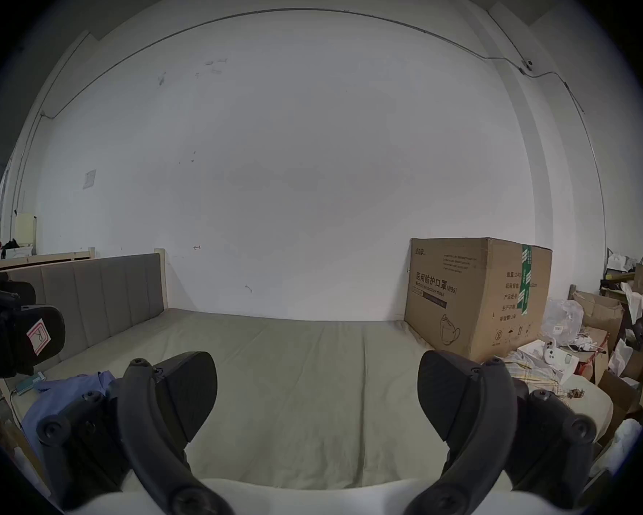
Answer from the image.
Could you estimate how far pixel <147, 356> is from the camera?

0.520 m.

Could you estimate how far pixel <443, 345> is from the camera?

0.721 m.

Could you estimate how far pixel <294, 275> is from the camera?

1.111 m.

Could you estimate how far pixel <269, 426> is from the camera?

0.365 m.

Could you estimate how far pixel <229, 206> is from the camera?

1.065 m.

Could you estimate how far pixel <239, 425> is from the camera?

0.352 m.

